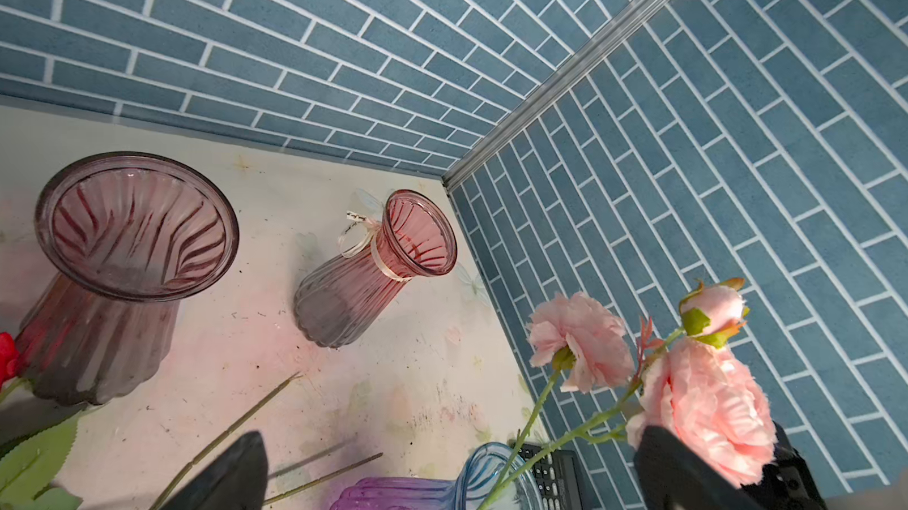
Direction to move the stem at 370,458 so it's aligned with the gripper (right/left, image frame)?
right
Given a maximum fingertip travel of 20 centimeters, is the mauve vase at 388,503 out of reach of the gripper?
yes
Avoiding the stem at 370,458: gripper up or down in frame?
up
